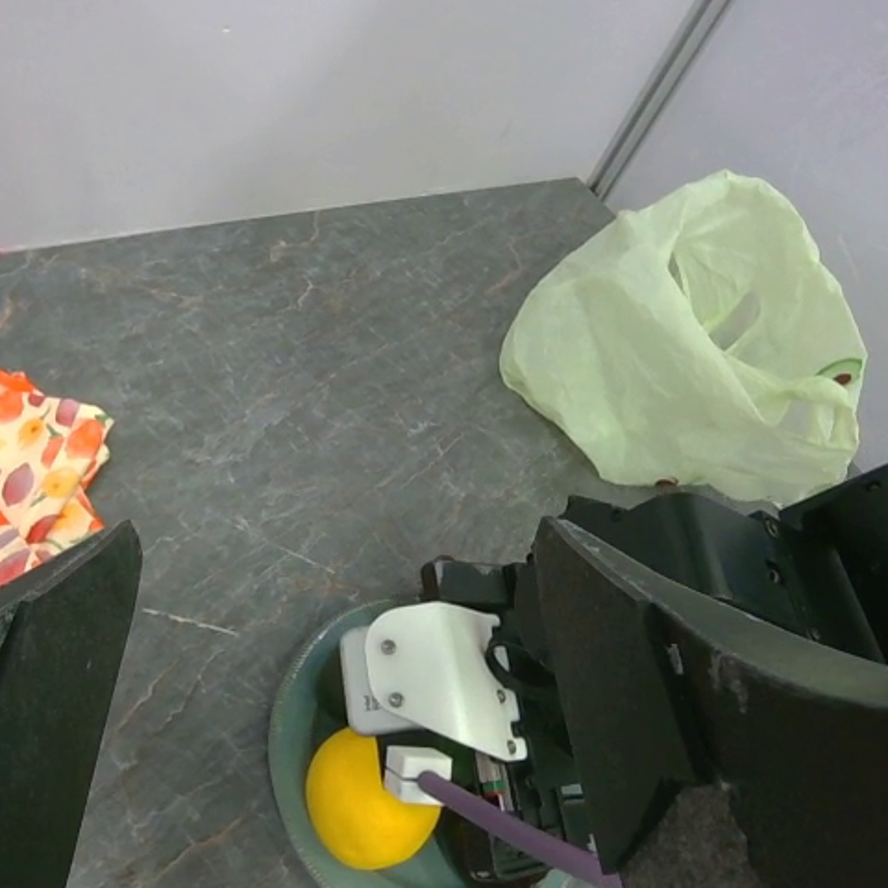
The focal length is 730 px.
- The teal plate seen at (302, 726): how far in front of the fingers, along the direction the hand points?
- 7.8 centimetres
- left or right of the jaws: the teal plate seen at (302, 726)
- left
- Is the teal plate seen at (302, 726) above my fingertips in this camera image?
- no
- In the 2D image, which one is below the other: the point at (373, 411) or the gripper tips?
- the gripper tips
